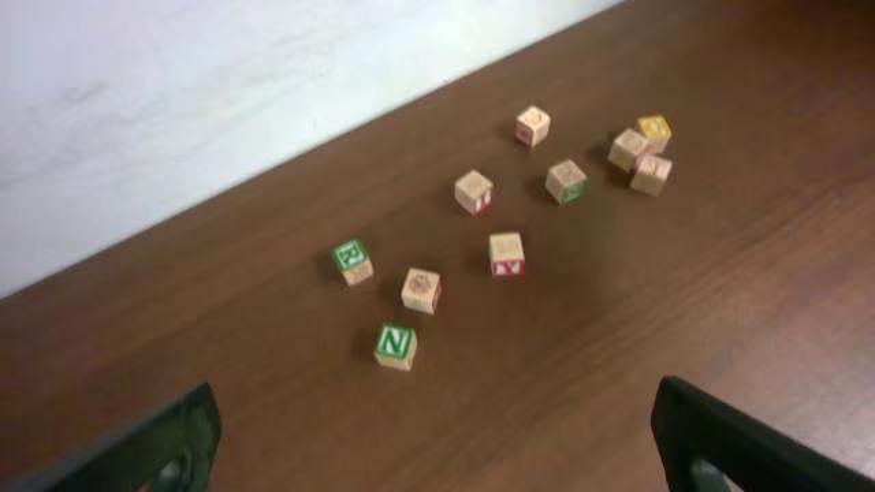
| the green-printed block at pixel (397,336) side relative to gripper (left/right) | left |
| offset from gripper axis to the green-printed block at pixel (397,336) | left by 4 cm, then down by 18 cm |
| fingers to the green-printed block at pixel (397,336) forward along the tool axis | 25 cm |
